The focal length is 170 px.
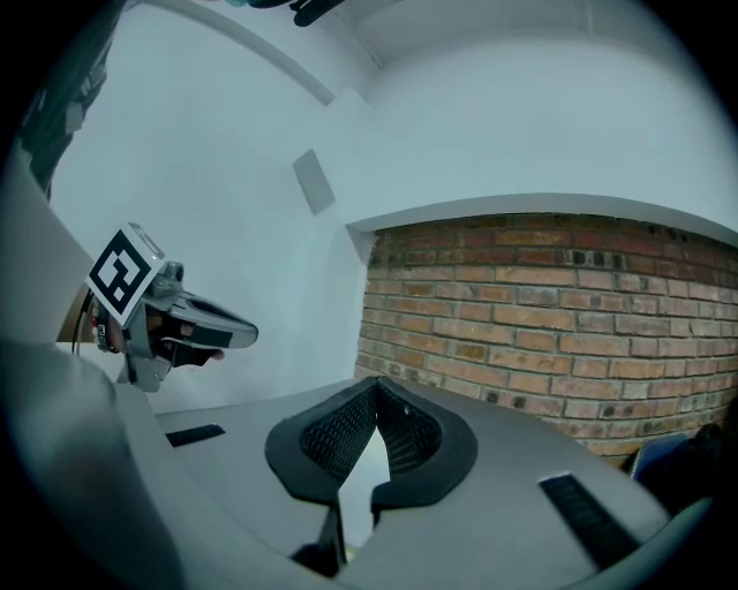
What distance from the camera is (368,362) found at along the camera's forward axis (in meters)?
0.657

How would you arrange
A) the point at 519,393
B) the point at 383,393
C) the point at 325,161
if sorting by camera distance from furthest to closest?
the point at 325,161, the point at 519,393, the point at 383,393

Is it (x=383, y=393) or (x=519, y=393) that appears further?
(x=519, y=393)

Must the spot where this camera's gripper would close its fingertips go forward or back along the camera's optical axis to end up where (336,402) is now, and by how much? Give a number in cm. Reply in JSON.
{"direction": "back", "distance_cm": 2.9}

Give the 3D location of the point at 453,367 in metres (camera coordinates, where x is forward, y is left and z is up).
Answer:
(0.475, -0.238, -0.222)

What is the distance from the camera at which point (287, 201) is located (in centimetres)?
59.7

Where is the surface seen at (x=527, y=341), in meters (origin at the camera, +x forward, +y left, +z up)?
(0.369, -0.410, -0.130)

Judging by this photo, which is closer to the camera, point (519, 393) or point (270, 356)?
point (519, 393)

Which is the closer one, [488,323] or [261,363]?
[488,323]

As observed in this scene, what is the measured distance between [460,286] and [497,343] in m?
0.201

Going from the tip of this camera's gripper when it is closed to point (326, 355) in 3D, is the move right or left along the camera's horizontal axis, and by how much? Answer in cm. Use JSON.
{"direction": "left", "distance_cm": 16.7}

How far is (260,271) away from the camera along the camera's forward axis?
0.546 metres

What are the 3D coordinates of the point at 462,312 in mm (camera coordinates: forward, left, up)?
(489, -266, -59)

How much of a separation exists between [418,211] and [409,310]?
32.5cm

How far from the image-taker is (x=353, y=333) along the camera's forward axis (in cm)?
69.4

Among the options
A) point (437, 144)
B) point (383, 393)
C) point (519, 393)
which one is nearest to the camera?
point (383, 393)

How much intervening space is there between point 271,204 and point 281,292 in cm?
33.3

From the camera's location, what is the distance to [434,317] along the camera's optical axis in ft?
1.771

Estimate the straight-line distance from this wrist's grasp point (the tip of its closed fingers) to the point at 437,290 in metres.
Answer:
0.493

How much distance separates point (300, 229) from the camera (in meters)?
0.653

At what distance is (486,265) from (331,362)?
0.622 meters

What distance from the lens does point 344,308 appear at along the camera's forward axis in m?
0.661

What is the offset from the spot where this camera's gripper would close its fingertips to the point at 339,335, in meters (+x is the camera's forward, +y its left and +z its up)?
(0.540, 0.126, -0.110)

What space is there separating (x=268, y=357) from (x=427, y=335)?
0.580m

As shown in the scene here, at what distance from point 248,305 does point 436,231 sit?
2.311 ft

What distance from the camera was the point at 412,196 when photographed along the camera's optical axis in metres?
0.476

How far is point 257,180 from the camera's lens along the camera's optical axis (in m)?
0.494
